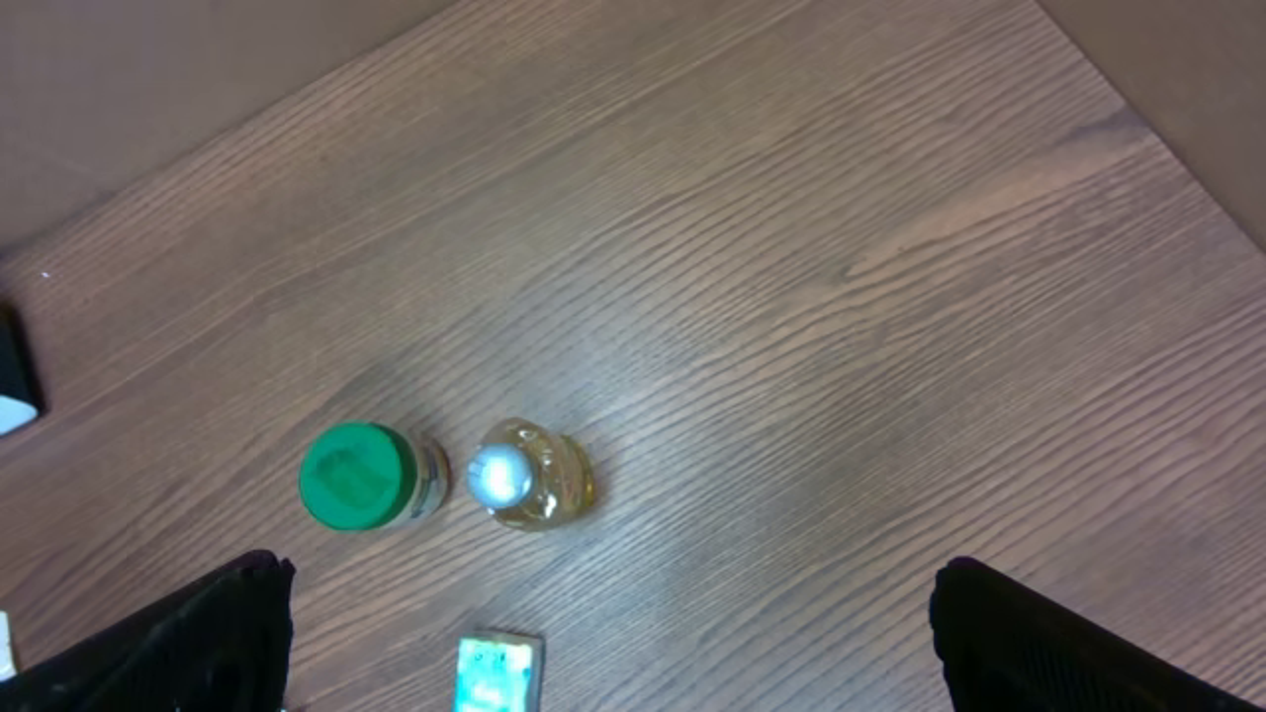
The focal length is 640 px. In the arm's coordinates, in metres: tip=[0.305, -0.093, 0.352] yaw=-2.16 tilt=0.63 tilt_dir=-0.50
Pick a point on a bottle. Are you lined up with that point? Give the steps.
Bottle: pixel (370, 471)
Where the gripper would land if lowered straight down: (662, 506)
Error right in the image ≈ -0.175 m
Error up in the image ≈ 0.021 m
Image right, in the arm's axes = (cos(yaw), sin(yaw)) = (cos(-2.16), sin(-2.16)) = (-0.556, -0.831)
Image up, in the arm's axes = (-sin(yaw), cos(yaw)) = (0.831, -0.556)
Move = error right × image right + error up × image up = -0.175 × (-0.556, -0.831) + 0.021 × (0.831, -0.556) = (0.115, 0.134) m
New position = tip + move = (0.305, -0.093) + (0.115, 0.134) = (0.420, 0.041) m
Length of the move = √(0.115² + 0.134²) = 0.177 m
Lined up (within 0.02 m)? 0.177 ≥ 0.02, so no
